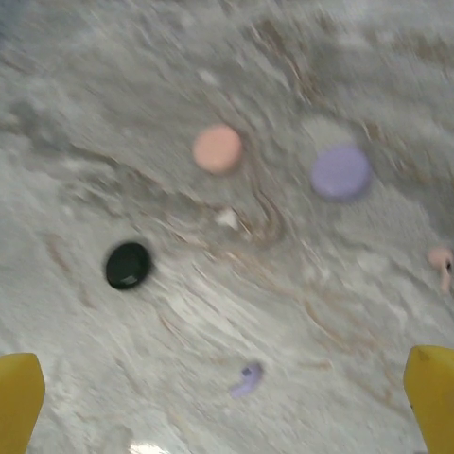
Query: Which is nearer to bumping into the bottom border of the picture: the small pink round disc @ (217,147) or the small pinkish earbud @ (440,257)?
Result: The small pinkish earbud.
Query: After the wrist spins the camera 360 degrees about its viewing axis, where does the small pinkish earbud @ (440,257) appear, left or right?
Result: Right.
Query: Moving a pointer leftward across the image, is the purple disc @ (341,172) reached after the small pink round disc @ (217,147)?
Result: No.
Query: To put the small pinkish earbud @ (440,257) at the image centre by turning the camera, should the camera turn right or left?
Result: Right.
Query: Turn the picture a full 360 degrees. Is the black disc @ (129,262) now to the left or right of the purple disc @ (341,172)?
Result: Left.
Query: Which of the small pink round disc @ (217,147) or the black disc @ (129,262) does not have the other one to its right, from the camera's view?
Result: The small pink round disc.
